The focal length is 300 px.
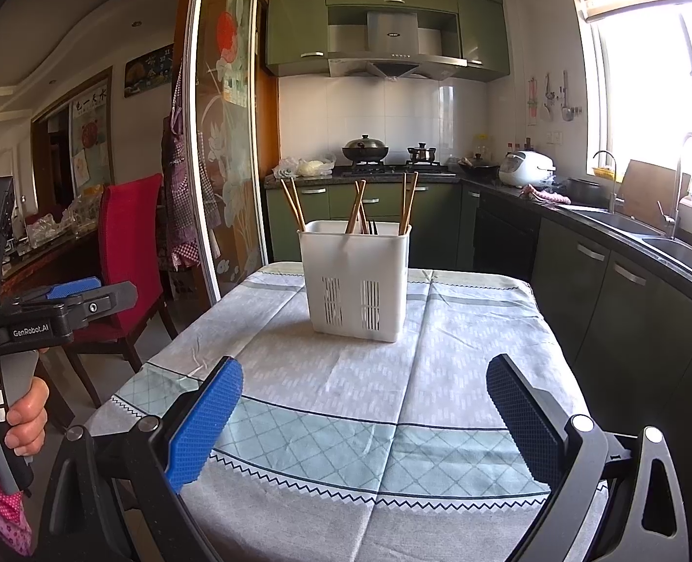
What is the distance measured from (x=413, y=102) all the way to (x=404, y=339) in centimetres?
226.9

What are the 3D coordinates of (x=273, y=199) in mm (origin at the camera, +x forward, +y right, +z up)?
(1838, -467, 515)

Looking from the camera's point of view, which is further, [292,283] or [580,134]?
[580,134]

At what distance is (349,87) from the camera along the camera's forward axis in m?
2.012

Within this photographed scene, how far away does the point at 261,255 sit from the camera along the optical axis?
1.859 metres

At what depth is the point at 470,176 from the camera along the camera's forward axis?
71.22 inches

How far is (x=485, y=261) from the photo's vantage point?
155.4 centimetres

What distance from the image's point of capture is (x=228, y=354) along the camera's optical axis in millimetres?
408

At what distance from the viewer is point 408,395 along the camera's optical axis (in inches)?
12.81

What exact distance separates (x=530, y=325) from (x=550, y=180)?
55.77 inches

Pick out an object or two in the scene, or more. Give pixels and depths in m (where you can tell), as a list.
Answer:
- chopsticks [358,206]
- worktop [461,346]: 0.398 m

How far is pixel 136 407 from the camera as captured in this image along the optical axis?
299 mm

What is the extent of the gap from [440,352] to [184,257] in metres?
1.382

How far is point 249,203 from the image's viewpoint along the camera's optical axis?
5.357ft

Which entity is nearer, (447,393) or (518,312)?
(447,393)

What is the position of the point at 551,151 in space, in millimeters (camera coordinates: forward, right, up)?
(1449, 1291, 819)

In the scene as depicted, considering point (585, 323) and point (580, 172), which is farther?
point (580, 172)

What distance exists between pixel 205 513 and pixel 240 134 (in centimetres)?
163.1
